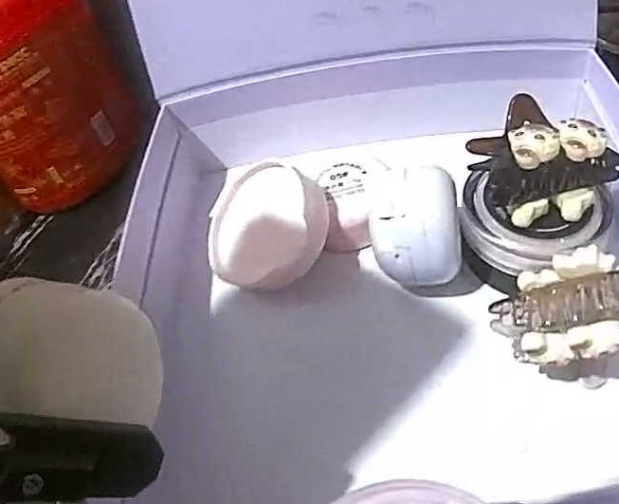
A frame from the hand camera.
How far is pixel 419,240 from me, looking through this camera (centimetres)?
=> 21.2cm
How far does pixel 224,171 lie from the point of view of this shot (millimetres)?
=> 317mm
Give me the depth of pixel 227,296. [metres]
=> 0.263m
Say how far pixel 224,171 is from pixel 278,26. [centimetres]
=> 8.8cm
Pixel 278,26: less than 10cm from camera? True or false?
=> False
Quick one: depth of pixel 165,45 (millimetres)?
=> 267mm
